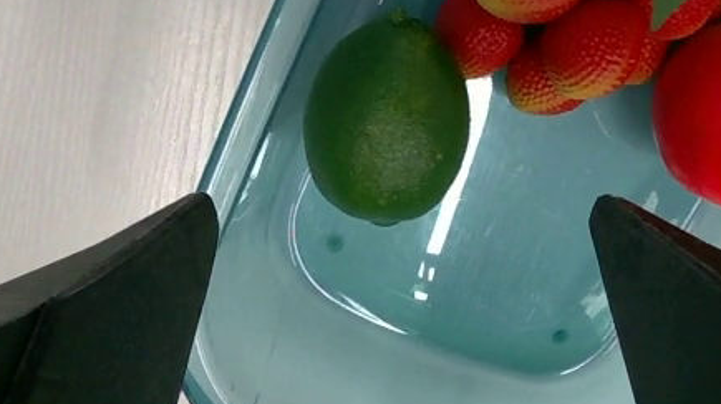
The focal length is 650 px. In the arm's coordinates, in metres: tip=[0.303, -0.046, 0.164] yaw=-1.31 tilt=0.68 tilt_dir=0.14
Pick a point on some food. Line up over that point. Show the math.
Food: pixel (387, 115)
Spot straight below the gripper: (387, 134)
Error right in the image ≈ 0.000 m
Error up in the image ≈ 0.007 m
Image right, in the arm's axes = (cos(yaw), sin(yaw)) = (cos(-1.31), sin(-1.31)) = (0.258, -0.966)
Image up, in the arm's axes = (-sin(yaw), cos(yaw)) = (0.966, 0.258)
Move = error right · image right + error up · image up = 0.000 · (0.258, -0.966) + 0.007 · (0.966, 0.258) = (0.007, 0.002) m
Target = tip + move = (0.303, -0.046) + (0.007, 0.002) = (0.310, -0.044) m
Distance to move = √(0.007² + 0.002²) = 0.007 m
Lined up before the move (within 0.02 m)? 0.007 < 0.02, so yes
